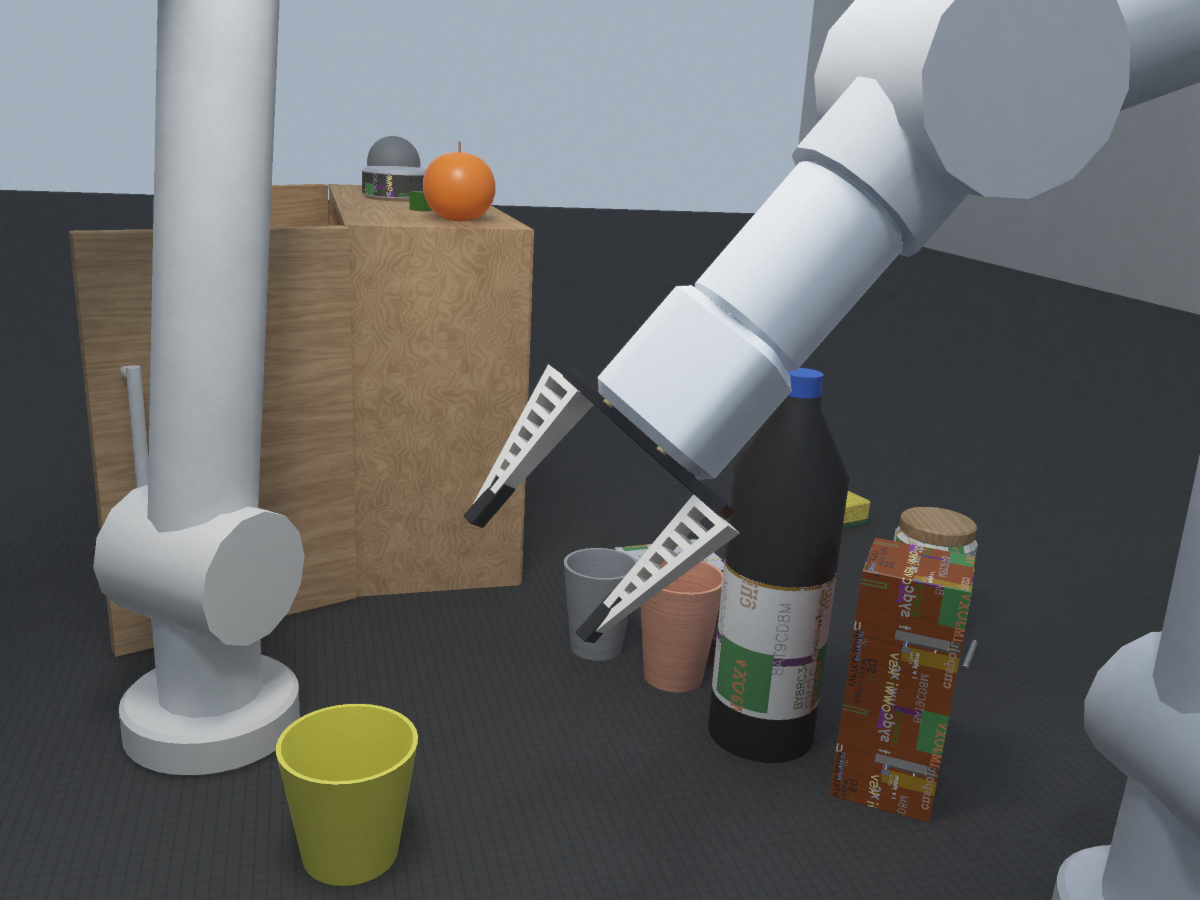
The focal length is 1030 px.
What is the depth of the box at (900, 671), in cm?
78.0
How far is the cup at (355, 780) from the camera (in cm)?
67.7
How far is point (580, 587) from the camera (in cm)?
94.0
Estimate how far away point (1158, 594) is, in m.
1.179
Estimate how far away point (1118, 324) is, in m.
2.894
